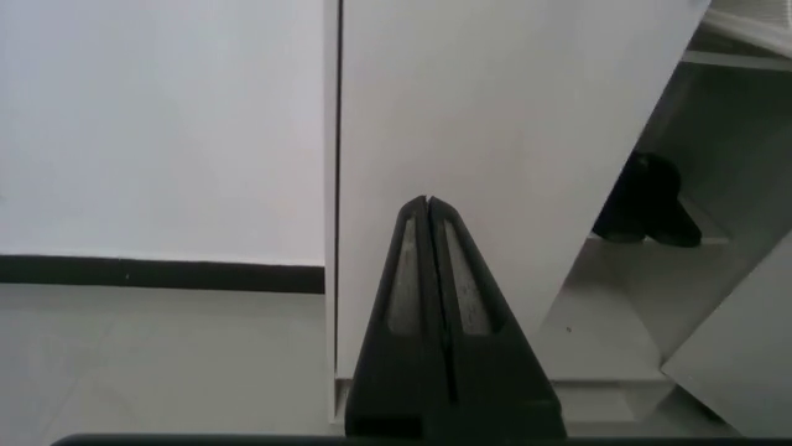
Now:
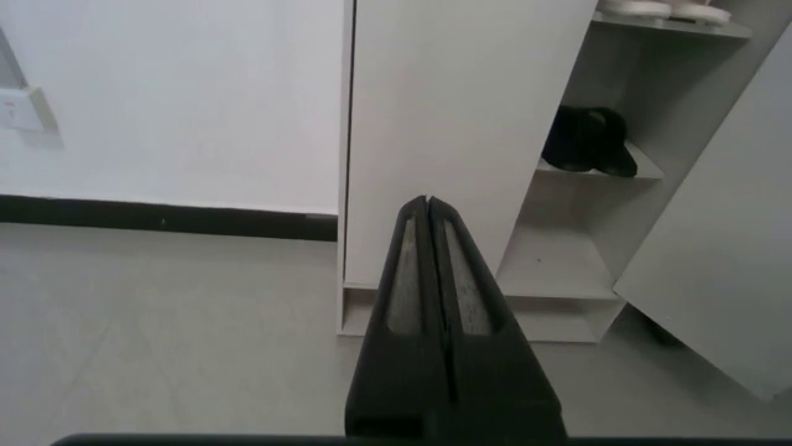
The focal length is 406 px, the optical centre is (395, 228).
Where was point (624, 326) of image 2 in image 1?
[668, 401]
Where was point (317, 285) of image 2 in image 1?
[305, 355]
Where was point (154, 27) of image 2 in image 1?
[97, 59]
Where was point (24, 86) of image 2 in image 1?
out of view
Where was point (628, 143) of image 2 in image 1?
[681, 197]
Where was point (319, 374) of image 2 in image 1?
out of view
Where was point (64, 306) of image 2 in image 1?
out of view
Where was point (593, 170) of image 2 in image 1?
[646, 239]
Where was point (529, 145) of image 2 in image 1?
[572, 224]
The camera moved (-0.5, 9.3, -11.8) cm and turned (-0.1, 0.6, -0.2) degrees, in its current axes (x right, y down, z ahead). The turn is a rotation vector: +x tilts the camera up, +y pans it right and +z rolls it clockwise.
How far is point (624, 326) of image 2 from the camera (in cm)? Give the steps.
Same point in image 1: (668, 401)
Lens distortion: small
Corrected for the turn = (668, 401) rotated by (0.1, -0.6, 0.2) degrees = (661, 400)
Shift in y = 400 - 326 = 74 px
Pixels from centre = 400 - 228 = 172 px
Depth = (focal length * move down - pixels from centre * move ahead) / shift = (406 * 9.3 - 172 * (-11.8)) / 74 = (3775.8 - (-2029.6)) / 74 = 5805.4 / 74 = 78.5 cm
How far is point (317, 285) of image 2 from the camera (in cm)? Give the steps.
Same point in image 1: (305, 355)
Lens distortion: small
Corrected for the turn = (305, 355) rotated by (0.1, -0.6, 0.2) degrees = (300, 354)
Shift in y = 354 - 285 = 69 px
Pixels from centre = 354 - 228 = 126 px
Depth = (focal length * move down - pixels from centre * move ahead) / shift = (406 * 9.3 - 126 * (-11.8)) / 69 = (3775.8 - (-1486.8)) / 69 = 5262.6 / 69 = 76.3 cm
